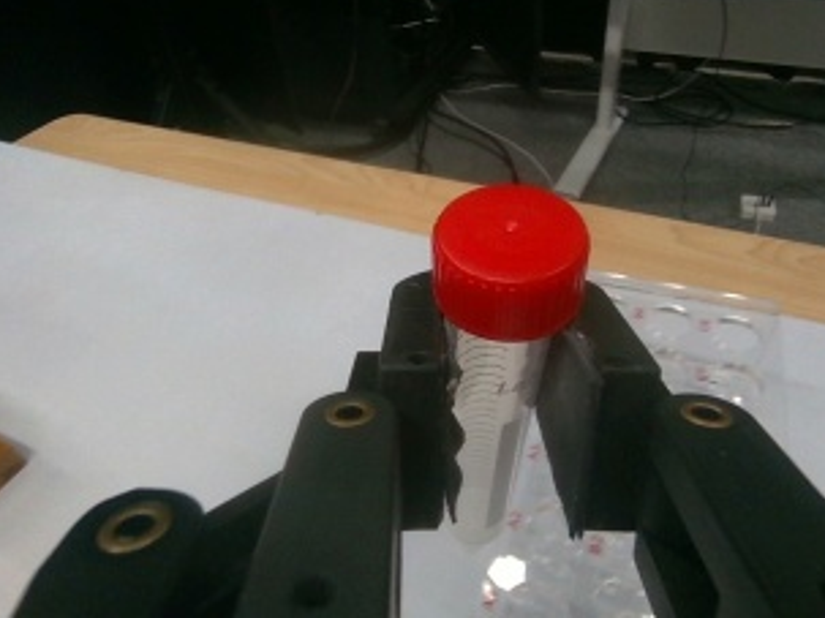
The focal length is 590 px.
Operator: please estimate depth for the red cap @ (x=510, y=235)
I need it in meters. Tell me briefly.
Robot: The range from the camera to the red cap @ (x=510, y=235) is 0.070 meters.
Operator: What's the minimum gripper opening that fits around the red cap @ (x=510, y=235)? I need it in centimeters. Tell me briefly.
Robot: Side to side, the width of the red cap @ (x=510, y=235) is about 1.7 centimeters.
